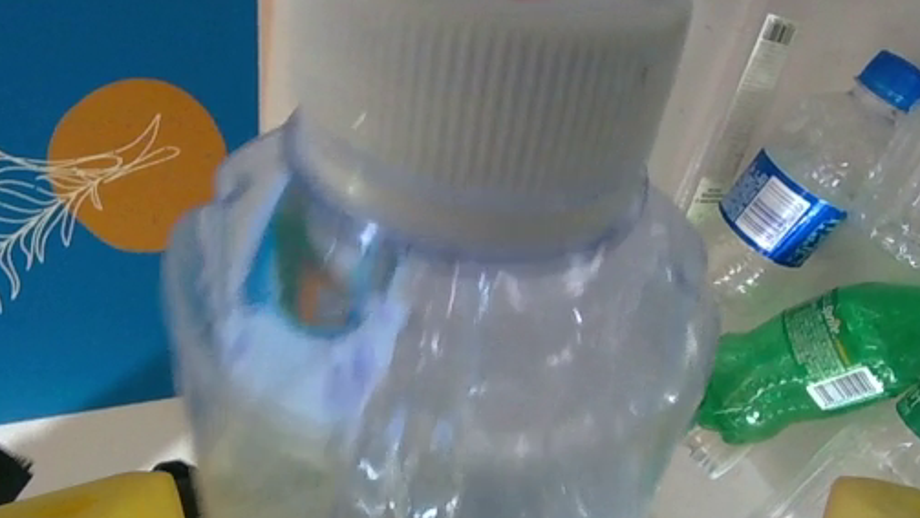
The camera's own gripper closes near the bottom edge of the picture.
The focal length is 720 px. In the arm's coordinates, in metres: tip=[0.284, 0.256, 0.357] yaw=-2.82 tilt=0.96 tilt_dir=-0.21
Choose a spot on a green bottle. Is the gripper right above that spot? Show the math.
Green bottle: pixel (844, 352)
Spot straight below the gripper: right of the picture
Gap right in the picture ~ -0.092 m
Gap up in the picture ~ -0.023 m
Picture right, in the arm's axes = (cos(yaw), sin(yaw)) = (cos(-2.82), sin(-2.82)) = (-0.949, -0.316)
Picture up, in the arm's axes = (-sin(yaw), cos(yaw)) = (0.316, -0.949)
Move = gap right * picture right + gap up * picture up = -0.092 * (-0.949, -0.316) + (-0.023) * (0.316, -0.949) = (0.080, 0.051) m
Target = tip + move = (0.284, 0.256) + (0.080, 0.051) = (0.364, 0.307) m
Distance to move = sqrt(0.080**2 + 0.051**2) = 0.095 m
Lined up (within 0.02 m)? 0.095 >= 0.02, so no
